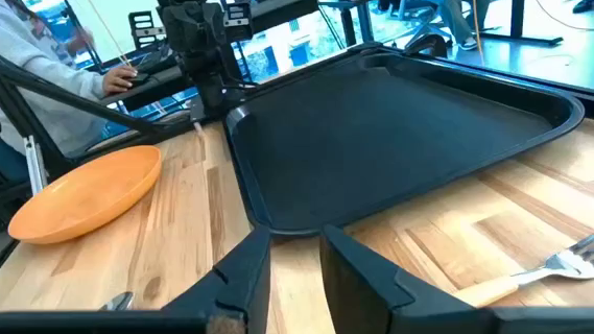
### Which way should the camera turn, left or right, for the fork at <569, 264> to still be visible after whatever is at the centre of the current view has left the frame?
Right.

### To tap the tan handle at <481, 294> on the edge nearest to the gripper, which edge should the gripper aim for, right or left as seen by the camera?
Left.

